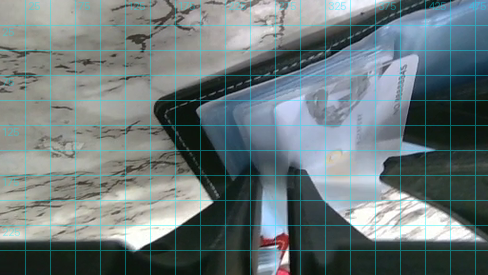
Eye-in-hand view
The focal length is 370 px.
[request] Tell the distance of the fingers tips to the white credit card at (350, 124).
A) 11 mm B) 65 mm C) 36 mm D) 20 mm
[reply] C
